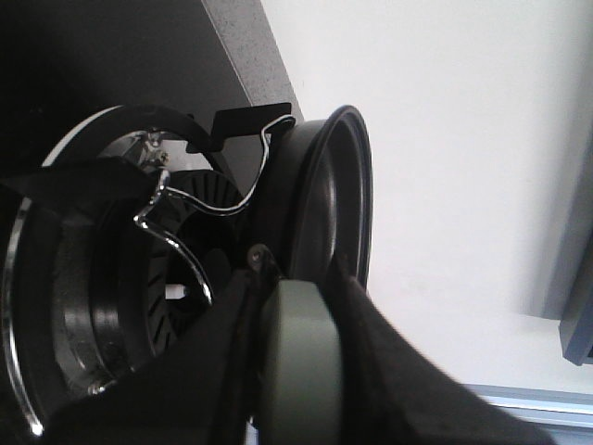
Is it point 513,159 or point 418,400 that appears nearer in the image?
point 418,400

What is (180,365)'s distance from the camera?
71 millimetres

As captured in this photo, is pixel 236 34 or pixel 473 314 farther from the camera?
pixel 473 314

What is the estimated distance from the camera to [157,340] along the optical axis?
18.7 centimetres

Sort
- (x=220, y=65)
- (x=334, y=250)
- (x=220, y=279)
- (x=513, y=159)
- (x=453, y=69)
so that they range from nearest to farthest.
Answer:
(x=220, y=279), (x=334, y=250), (x=220, y=65), (x=453, y=69), (x=513, y=159)

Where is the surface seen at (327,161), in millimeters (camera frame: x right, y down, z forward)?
(18, -24, 275)

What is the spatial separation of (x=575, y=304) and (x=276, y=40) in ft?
1.86

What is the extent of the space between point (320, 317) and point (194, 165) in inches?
7.38

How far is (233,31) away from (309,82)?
125 mm

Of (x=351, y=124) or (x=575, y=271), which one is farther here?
(x=575, y=271)

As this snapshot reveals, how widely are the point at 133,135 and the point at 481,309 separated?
2.358ft

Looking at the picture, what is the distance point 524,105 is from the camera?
16.92 inches

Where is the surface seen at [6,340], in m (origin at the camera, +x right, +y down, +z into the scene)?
(-0.100, 0.048, 0.158)

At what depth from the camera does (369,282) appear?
0.76 metres

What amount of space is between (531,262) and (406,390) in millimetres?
662

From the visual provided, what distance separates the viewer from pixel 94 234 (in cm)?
18.5

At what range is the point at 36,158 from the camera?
178 millimetres

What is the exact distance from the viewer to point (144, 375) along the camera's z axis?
2.67 inches

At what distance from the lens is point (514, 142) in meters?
0.47

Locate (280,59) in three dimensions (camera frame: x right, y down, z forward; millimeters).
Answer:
(-16, -136, 435)

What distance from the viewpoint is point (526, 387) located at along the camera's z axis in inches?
41.26

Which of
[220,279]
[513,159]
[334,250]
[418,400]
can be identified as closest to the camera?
[418,400]

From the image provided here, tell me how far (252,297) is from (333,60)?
14.19 inches
